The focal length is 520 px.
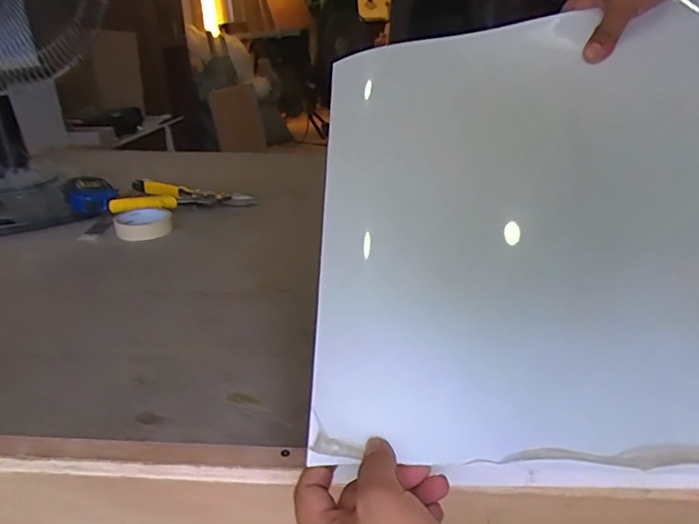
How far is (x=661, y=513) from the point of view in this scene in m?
0.39

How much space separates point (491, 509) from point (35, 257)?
0.68 m

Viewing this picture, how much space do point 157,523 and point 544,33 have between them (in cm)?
60.2

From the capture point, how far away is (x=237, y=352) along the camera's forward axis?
1.772 ft

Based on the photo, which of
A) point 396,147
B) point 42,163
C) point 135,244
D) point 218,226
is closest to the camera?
point 396,147

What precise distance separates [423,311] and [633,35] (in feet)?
1.20

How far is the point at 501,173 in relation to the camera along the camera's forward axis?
575 mm

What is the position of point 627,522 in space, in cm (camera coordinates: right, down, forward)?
(21.2, 19.8, 39.6)

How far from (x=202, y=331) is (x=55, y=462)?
0.20 m

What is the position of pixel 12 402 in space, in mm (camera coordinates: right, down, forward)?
(-303, 127, 468)

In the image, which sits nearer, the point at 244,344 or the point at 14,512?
the point at 14,512

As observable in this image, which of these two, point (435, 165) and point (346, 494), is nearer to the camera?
point (346, 494)

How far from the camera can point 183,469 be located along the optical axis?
398 millimetres

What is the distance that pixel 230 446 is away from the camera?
406 mm

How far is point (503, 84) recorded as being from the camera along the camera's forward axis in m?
0.56

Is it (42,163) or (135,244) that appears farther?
(42,163)

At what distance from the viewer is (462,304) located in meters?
0.53

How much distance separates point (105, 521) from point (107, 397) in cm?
10.1

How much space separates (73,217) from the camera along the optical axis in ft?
2.85

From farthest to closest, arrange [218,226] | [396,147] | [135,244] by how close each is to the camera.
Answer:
[218,226], [135,244], [396,147]

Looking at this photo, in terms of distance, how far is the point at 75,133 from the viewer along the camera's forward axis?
216.1 centimetres

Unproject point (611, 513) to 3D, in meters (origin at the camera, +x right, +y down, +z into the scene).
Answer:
(0.198, 0.191, 0.393)

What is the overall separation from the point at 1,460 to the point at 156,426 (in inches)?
4.61
